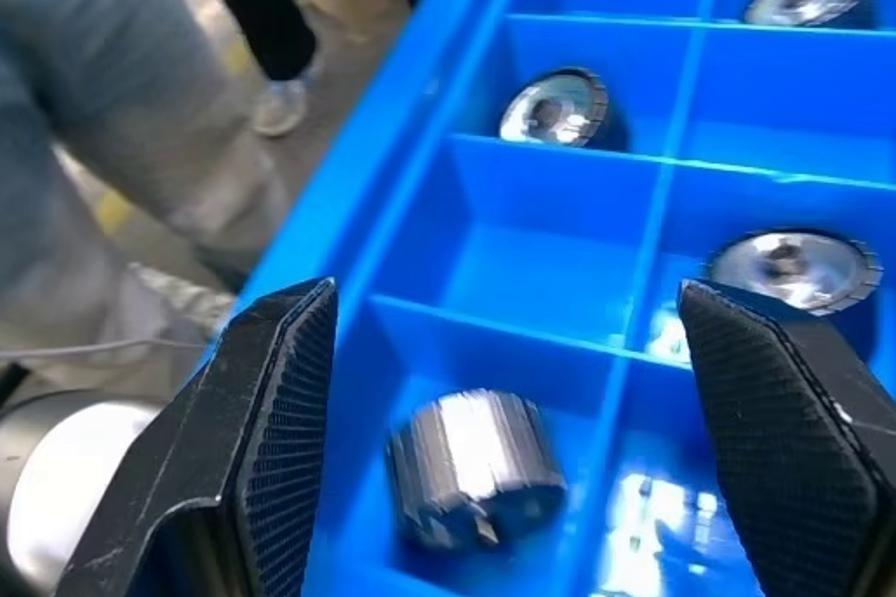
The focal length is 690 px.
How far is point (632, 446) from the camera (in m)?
0.147
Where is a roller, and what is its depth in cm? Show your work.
Position in the image: (475, 467)
Edge pixels: (391, 484), (555, 457)
Size in the image = √((555 − 391)² + (484 − 457)²) = 166 px
Actual size ≈ 3.4 cm
Depth = focal length × actual size / size in the image = 690 × 3.4 / 166 = 14.1 cm
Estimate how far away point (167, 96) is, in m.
0.600
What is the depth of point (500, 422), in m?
0.140
